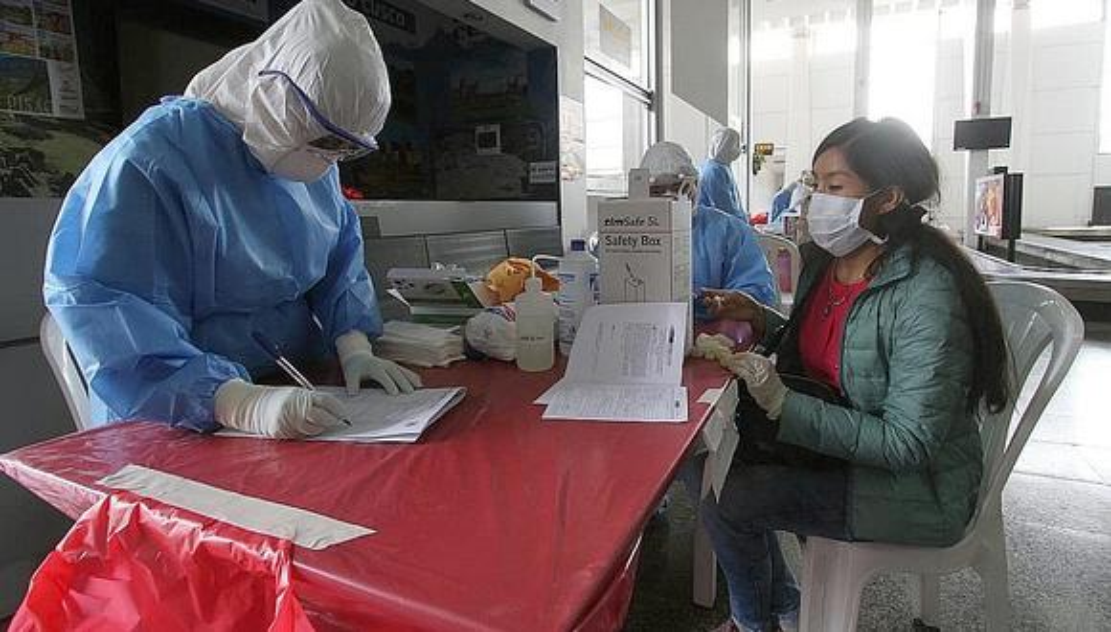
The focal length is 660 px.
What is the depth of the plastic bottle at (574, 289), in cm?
125.1
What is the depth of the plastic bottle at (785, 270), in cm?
349.8
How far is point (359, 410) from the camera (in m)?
0.903
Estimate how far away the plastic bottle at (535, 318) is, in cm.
118.3
